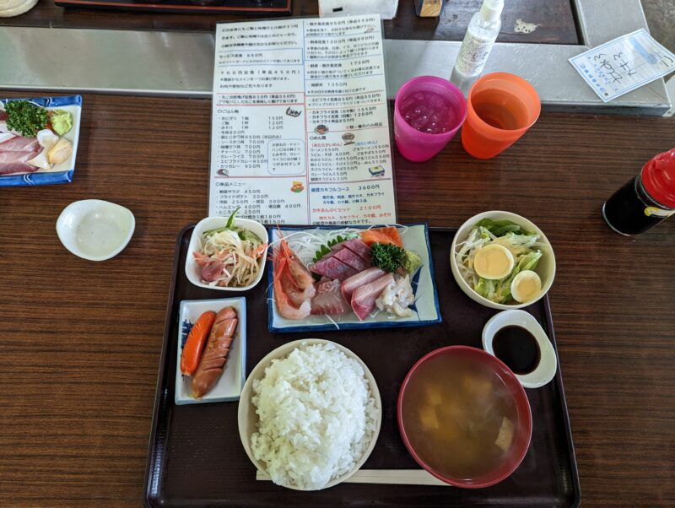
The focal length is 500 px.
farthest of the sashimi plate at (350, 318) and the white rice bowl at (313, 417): The sashimi plate
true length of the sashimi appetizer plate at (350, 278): 0.183 m
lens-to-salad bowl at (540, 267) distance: 0.556 m
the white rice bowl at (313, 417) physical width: 0.142 m
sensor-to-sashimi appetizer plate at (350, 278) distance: 0.553 m
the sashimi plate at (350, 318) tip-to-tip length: 0.184 m
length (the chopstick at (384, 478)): 0.186 m
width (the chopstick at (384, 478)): 0.013 m
